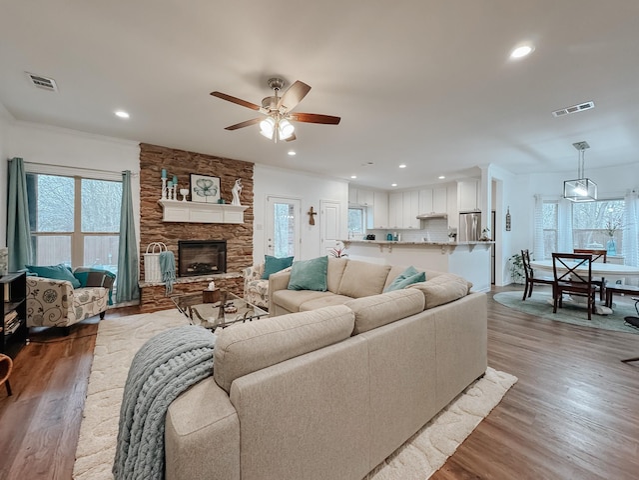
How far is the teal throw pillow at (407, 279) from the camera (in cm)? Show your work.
Edges: (384, 289), (426, 275)
Real size ~ 38.8 cm
Size in pixels = sqrt((426 - 384)**2 + (289 - 275)**2) = 44 px
Focal length ~ 280 px
Depth = focal length * real size / size in pixels = 280 * 38.8 / 44 = 246.9 cm
